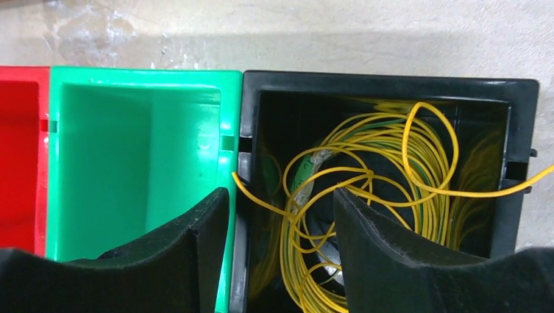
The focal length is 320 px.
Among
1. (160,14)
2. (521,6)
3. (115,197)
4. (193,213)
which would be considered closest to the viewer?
(193,213)

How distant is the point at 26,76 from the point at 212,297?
0.181 m

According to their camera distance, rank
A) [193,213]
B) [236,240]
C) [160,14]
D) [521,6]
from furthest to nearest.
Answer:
1. [160,14]
2. [521,6]
3. [236,240]
4. [193,213]

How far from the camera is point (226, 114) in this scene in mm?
155

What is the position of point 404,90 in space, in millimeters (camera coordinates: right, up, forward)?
(53, 27, 131)

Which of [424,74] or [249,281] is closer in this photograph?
[249,281]

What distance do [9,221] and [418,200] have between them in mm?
350

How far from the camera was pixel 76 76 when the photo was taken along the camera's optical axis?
0.592ft

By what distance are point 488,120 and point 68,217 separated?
231mm

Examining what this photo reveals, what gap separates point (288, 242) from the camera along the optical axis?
20.6 cm

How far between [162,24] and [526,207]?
284mm

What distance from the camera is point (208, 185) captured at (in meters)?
0.246

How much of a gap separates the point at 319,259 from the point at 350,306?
0.110m

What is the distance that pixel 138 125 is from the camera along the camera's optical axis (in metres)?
0.238

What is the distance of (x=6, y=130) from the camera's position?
0.952ft

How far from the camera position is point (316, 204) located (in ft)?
0.715

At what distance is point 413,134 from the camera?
19.1 centimetres

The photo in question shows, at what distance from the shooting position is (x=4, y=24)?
30.6cm

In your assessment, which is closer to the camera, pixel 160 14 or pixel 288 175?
pixel 288 175

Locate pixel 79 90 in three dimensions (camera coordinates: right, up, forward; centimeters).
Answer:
(-11.5, 3.8, 18.8)

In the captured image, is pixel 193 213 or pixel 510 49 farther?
pixel 510 49

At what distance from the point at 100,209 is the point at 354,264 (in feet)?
0.586

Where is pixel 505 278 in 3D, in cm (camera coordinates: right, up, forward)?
(2.8, -1.5, 3.8)
